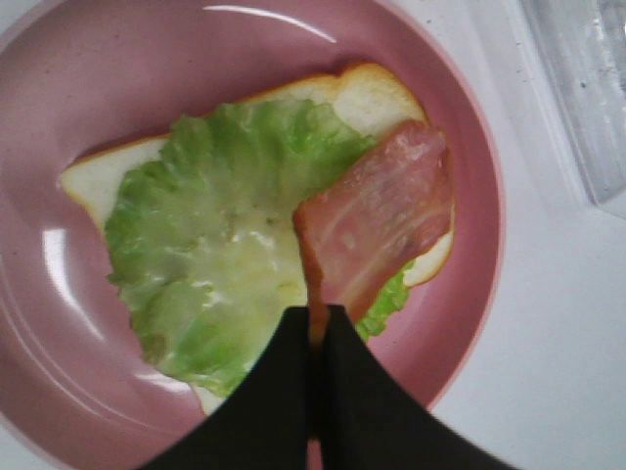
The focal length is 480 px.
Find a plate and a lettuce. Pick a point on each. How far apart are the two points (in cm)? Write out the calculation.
Plate: pixel (99, 75), depth ≈ 17.4 cm
Lettuce: pixel (207, 276), depth ≈ 17.6 cm
Offset in the image plane ≈ 8.1 cm
Depth offset = 17.6 - 17.4 = 0.2 cm
Total distance = sqrt(offset in the image plane^2 + depth offset^2) = sqrt(8.1^2 + 0.2^2) = 8.1 cm
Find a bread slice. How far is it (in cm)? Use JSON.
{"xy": [366, 95], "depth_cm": 18.5}
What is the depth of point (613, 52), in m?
0.187
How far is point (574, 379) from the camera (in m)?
0.280
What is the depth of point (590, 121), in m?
0.232
